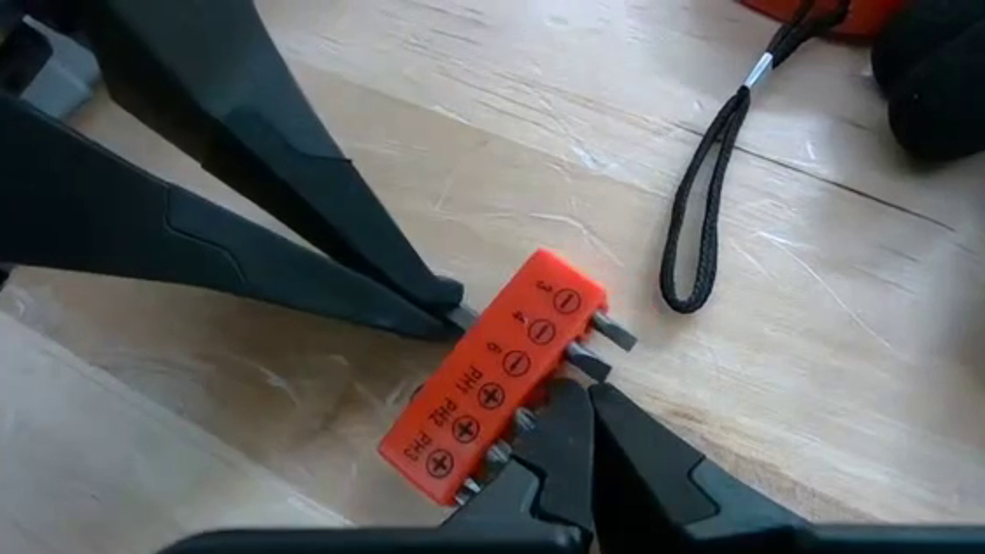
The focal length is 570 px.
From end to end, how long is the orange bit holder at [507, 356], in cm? Best guess, 4.9 cm.
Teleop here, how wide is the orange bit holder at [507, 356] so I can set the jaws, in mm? About 17 mm, judging by the image.
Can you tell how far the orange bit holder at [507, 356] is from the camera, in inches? It's roughly 4.2 in from the lens.
